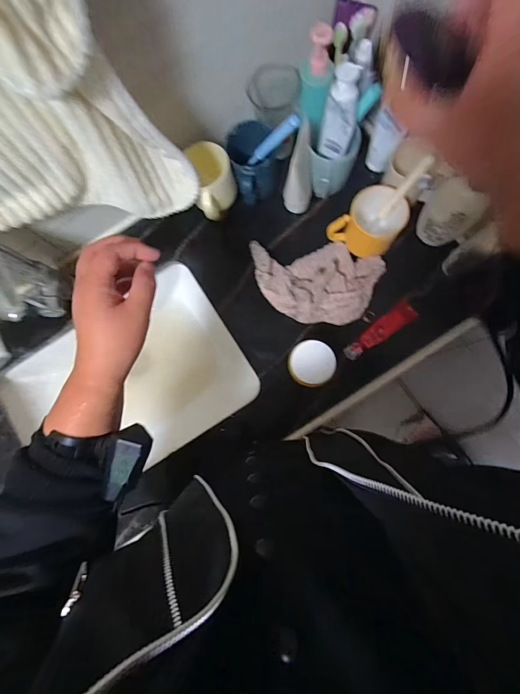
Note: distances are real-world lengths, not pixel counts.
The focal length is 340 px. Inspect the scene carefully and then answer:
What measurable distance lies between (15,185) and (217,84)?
12.74 inches

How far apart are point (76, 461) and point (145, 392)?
449mm

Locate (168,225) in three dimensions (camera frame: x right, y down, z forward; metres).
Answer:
(-0.175, -0.233, 0.651)

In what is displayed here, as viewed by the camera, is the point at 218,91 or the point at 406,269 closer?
the point at 218,91

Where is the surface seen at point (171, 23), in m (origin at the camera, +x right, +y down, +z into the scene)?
(-0.113, -0.413, 0.433)

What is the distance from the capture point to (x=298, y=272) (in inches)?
23.94

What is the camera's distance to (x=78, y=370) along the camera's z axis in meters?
0.306

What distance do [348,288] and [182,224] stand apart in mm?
341

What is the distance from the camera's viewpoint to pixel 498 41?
0.658 feet

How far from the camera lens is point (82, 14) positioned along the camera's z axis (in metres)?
0.286

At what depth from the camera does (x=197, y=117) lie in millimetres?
529

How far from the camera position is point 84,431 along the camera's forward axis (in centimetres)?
30.1

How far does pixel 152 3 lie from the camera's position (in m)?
0.408

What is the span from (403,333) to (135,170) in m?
0.506

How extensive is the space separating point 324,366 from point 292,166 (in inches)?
11.90

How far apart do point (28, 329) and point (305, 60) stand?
65.6 centimetres

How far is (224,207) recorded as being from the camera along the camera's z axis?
0.595 metres

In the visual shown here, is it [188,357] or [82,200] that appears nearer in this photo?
[82,200]

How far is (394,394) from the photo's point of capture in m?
0.528

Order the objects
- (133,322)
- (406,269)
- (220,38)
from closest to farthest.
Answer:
(133,322) < (220,38) < (406,269)

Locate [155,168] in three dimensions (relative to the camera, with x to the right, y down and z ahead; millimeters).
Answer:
(-153, -261, 496)

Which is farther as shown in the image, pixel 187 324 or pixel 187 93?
pixel 187 324

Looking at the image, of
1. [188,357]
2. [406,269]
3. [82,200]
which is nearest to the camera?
[82,200]
